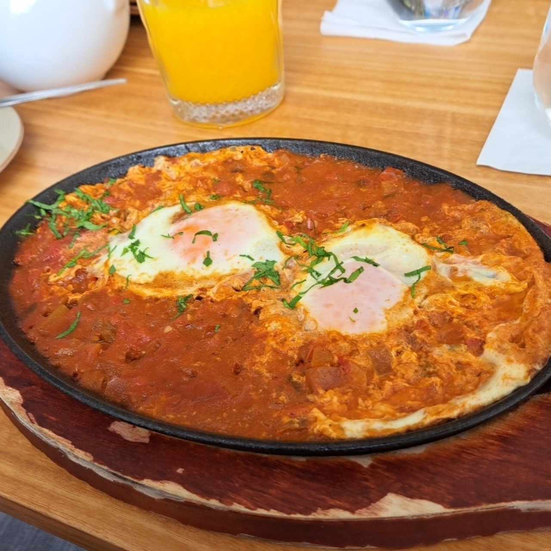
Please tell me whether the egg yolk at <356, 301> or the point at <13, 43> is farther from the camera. The point at <13, 43>.
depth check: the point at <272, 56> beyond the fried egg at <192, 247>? Yes.
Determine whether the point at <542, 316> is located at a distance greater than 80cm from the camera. No.
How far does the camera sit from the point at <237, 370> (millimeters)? Approximately 352mm.
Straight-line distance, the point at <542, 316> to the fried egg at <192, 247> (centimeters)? Approximately 14.8cm.
